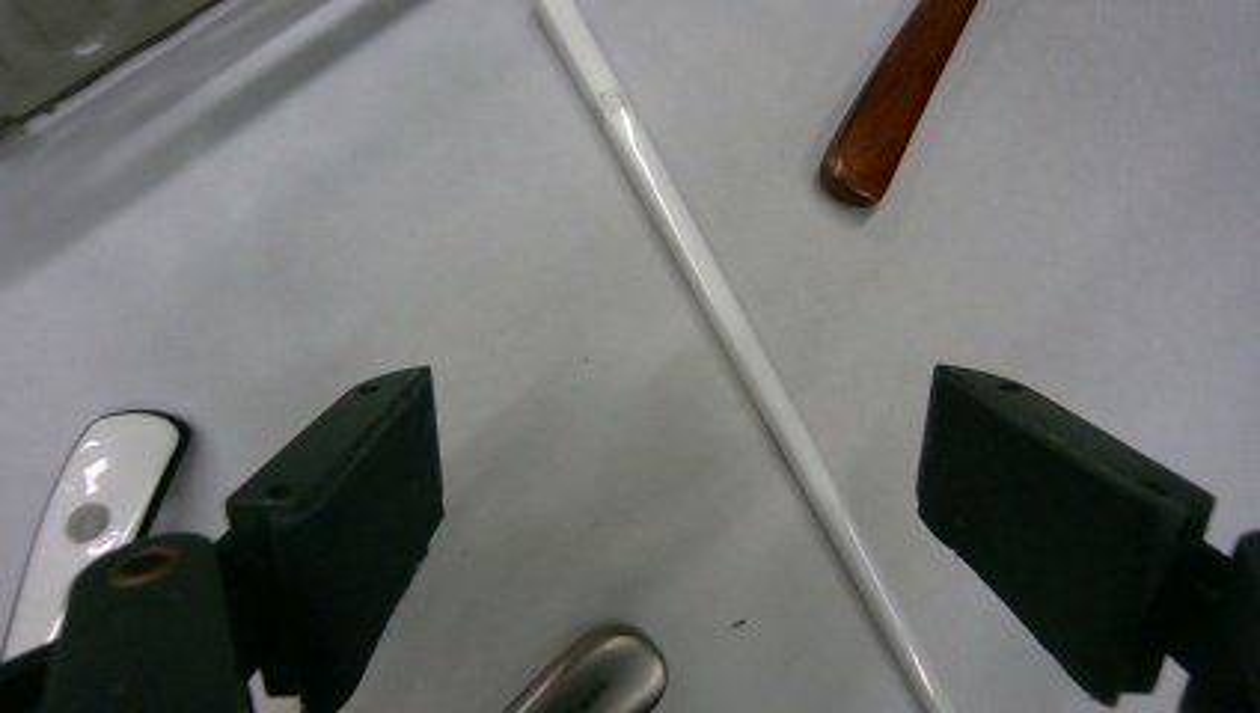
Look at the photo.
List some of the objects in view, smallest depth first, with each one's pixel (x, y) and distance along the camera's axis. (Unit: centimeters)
white handle: [102, 500], 10.9 cm
silver metal handle: [613, 666], 12.2 cm
brown wooden handle: [860, 161], 14.1 cm
white plastic straw: [560, 31], 14.4 cm

